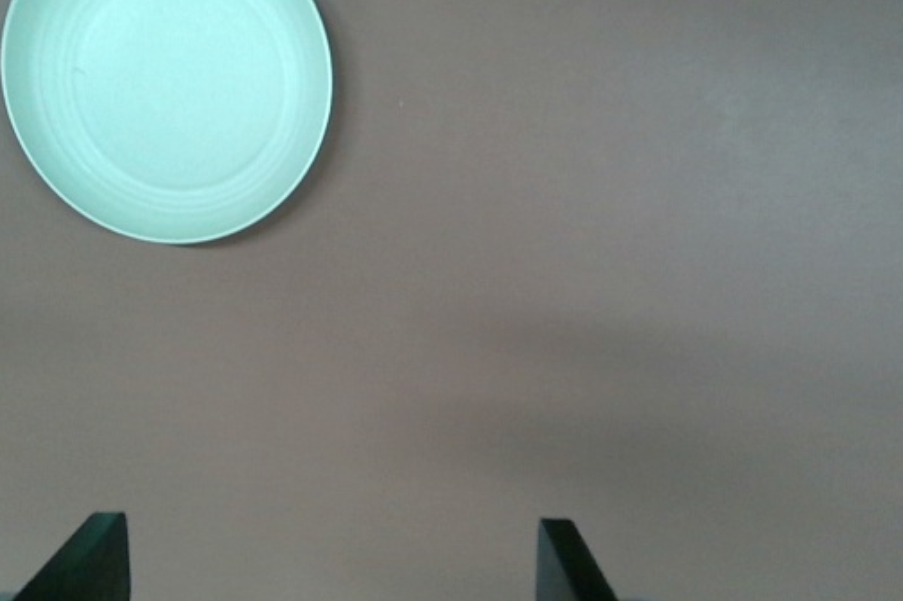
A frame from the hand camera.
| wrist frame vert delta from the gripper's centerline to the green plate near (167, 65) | Up 173 millimeters. |
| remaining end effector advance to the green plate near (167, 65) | 356 millimeters. |
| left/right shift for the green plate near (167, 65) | Left 141 millimeters. |
